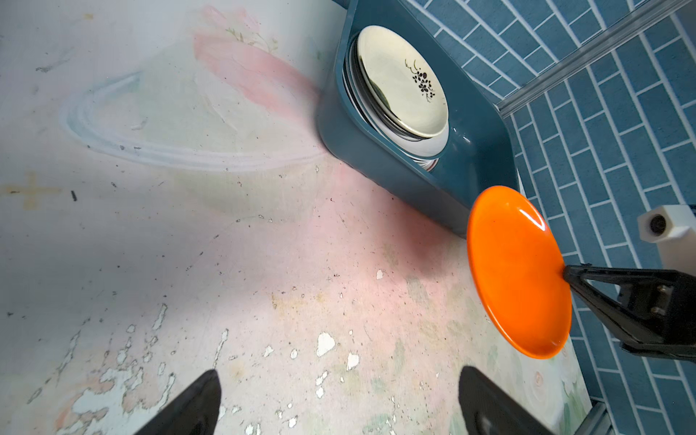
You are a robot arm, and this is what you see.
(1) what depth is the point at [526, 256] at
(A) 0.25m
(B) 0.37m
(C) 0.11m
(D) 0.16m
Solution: (A)
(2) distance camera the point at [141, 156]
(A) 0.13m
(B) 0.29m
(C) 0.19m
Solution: (C)
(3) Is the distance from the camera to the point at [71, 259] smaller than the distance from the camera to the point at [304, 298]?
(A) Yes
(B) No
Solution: (A)
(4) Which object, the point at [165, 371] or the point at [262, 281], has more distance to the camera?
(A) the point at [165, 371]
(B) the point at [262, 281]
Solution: (B)
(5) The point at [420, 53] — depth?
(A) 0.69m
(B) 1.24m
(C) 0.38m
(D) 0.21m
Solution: (C)
